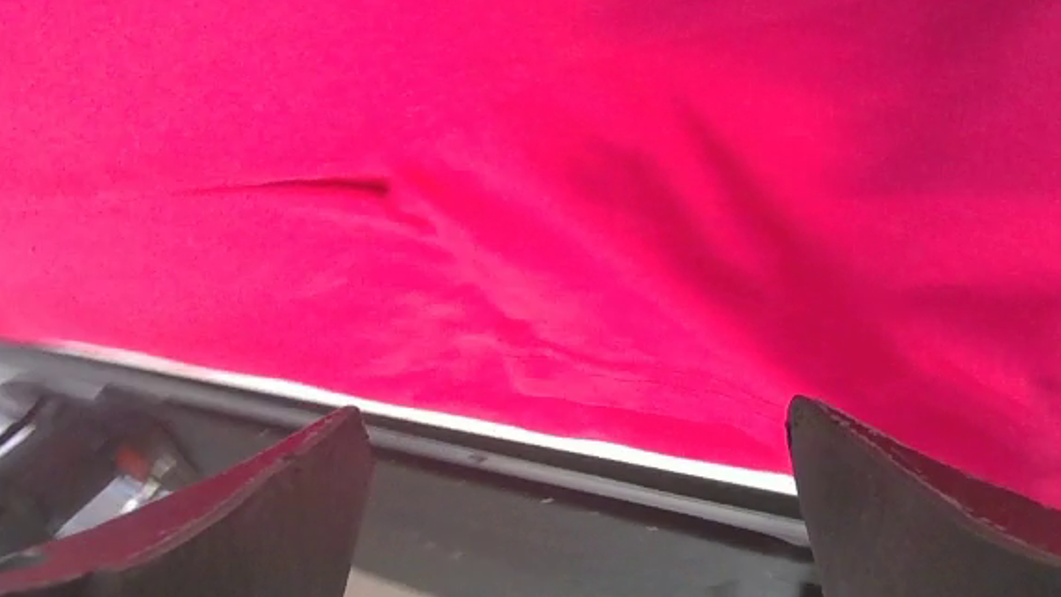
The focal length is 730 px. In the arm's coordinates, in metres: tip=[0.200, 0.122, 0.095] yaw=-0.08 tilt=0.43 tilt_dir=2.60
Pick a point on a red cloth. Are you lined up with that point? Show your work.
Red cloth: pixel (640, 160)
Where the gripper would land: (694, 208)
Offset right in the picture ~ -0.018 m
Offset up in the picture ~ 0.011 m
Picture right, in the arm's axes = (cos(yaw), sin(yaw)) = (cos(-0.08), sin(-0.08)) = (0.997, -0.080)
Picture up, in the arm's axes = (-sin(yaw), cos(yaw)) = (0.080, 0.997)
Move = offset right * picture right + offset up * picture up = -0.018 * (0.997, -0.080) + 0.011 * (0.080, 0.997) = (-0.017, 0.012) m
Goal = tip + move = (0.200, 0.122) + (-0.017, 0.012) = (0.183, 0.134) m
Distance to move = sqrt((-0.017)**2 + 0.012**2) = 0.021 m
Lined up (within 0.02 m)? 0.021 >= 0.02, so no
